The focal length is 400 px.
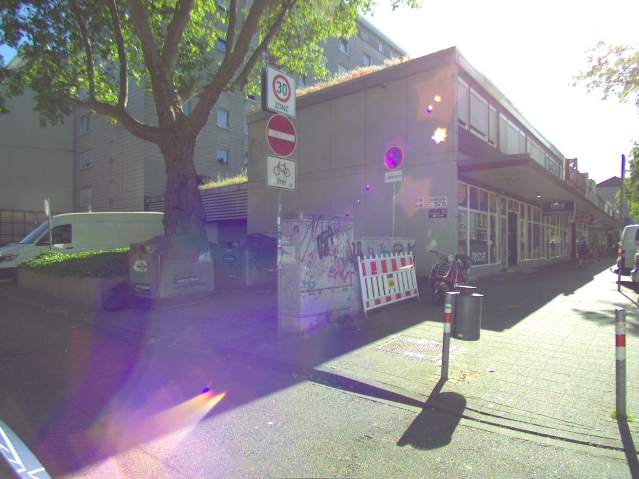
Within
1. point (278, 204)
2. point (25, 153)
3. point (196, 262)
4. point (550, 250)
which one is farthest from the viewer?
point (25, 153)

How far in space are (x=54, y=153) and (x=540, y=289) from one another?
116 feet

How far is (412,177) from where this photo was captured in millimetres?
13296

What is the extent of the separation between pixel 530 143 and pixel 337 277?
18154mm

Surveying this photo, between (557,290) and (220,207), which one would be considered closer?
(557,290)

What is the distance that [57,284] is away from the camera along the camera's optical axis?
11045 mm

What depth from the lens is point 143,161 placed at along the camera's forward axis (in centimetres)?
2511

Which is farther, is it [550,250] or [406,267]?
[550,250]

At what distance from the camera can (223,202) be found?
2015 cm

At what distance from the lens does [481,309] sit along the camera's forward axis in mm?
7850

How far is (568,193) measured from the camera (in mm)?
17737

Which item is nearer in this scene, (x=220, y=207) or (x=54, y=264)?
(x=54, y=264)

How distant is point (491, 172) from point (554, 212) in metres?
10.7

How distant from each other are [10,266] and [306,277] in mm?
13221

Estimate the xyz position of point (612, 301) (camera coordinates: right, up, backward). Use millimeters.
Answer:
(6465, -1337, -8772)

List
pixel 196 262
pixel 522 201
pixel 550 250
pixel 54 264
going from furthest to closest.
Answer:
pixel 550 250, pixel 522 201, pixel 54 264, pixel 196 262

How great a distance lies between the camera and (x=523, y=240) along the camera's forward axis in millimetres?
19363

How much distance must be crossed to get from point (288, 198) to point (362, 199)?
377 cm

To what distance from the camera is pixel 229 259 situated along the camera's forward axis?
1104 cm

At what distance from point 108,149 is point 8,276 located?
1677 centimetres

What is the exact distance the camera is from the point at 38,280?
39.8 ft

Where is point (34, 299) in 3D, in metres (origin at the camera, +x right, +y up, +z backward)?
(-8.01, -1.65, -11.22)

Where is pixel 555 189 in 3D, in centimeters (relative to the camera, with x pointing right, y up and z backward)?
(969, 201, -1630)
